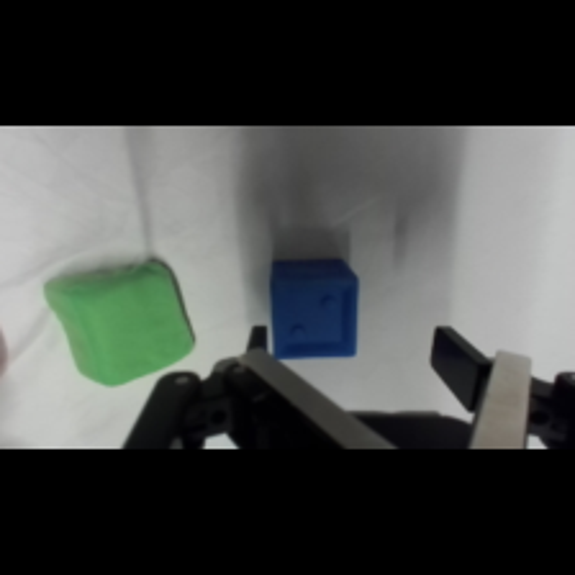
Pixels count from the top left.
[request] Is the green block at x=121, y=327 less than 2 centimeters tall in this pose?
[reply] no
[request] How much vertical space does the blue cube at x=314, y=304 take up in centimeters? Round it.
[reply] Its top is 5 centimeters up.
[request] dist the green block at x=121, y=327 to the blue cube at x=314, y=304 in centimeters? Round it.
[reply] 13 centimeters
